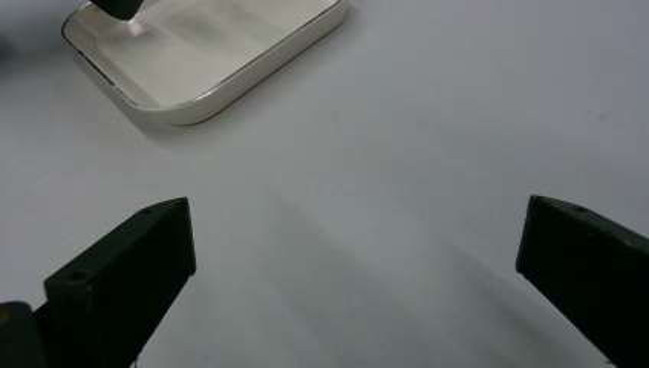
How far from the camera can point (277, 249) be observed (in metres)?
0.128

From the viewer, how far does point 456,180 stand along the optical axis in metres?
0.135

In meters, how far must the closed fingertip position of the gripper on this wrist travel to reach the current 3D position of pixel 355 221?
0.020

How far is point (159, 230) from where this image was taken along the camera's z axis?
0.075 meters

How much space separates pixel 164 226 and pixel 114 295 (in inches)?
0.79

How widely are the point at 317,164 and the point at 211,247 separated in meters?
0.056

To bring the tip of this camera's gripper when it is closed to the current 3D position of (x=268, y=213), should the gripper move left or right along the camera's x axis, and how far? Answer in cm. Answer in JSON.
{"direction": "left", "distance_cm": 3.1}

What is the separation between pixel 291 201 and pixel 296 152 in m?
0.026

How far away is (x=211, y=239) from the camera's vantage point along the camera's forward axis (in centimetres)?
13.3

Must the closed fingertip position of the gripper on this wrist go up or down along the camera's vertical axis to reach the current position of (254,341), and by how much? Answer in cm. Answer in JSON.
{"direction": "down", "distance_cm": 4.6}

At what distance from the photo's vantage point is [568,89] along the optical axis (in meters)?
0.155

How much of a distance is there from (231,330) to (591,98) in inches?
7.14

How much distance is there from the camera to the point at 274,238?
13.0cm

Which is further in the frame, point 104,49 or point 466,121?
point 104,49

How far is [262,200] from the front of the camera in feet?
0.463

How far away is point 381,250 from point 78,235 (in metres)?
0.129

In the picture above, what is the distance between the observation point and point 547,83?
0.159 metres

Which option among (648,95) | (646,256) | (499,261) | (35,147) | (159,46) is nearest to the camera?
(646,256)

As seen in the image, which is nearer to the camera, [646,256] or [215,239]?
[646,256]

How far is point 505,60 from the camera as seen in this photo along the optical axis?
0.561 feet

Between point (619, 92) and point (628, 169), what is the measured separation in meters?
0.045

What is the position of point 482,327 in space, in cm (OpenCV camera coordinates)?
(5.0, 4.5, 10.5)

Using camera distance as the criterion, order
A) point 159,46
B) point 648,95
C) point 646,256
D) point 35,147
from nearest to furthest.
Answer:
point 646,256 → point 648,95 → point 35,147 → point 159,46

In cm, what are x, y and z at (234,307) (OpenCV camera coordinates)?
(-3.1, 4.4, 11.7)

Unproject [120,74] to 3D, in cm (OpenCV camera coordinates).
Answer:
(-12.5, -6.7, 20.3)

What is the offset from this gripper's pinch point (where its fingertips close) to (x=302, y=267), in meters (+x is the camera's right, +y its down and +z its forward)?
(-0.017, 0.024, 0.010)
